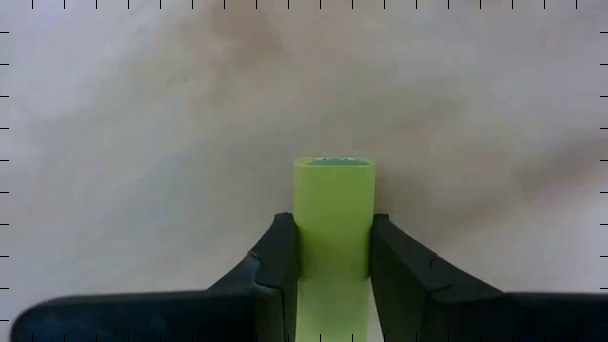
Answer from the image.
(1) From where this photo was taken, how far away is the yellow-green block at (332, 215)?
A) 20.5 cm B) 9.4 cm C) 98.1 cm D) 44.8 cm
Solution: B)
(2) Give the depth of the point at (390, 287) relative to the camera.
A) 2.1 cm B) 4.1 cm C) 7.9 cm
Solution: C)
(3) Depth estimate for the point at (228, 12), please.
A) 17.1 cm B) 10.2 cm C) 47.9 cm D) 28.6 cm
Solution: B)
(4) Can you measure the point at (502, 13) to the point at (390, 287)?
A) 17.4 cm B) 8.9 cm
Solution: B)
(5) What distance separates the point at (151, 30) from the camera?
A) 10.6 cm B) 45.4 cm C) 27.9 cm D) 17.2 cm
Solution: A)
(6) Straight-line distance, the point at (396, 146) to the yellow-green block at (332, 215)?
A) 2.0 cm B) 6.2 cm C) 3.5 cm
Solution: C)
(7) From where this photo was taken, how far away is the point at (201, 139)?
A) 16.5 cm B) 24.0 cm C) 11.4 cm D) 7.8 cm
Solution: C)
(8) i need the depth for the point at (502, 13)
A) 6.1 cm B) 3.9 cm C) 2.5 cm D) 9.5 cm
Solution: D)
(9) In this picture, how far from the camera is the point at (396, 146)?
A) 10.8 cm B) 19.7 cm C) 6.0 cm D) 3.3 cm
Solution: A)
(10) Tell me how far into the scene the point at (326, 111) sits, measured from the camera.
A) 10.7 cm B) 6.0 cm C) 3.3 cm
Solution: A)
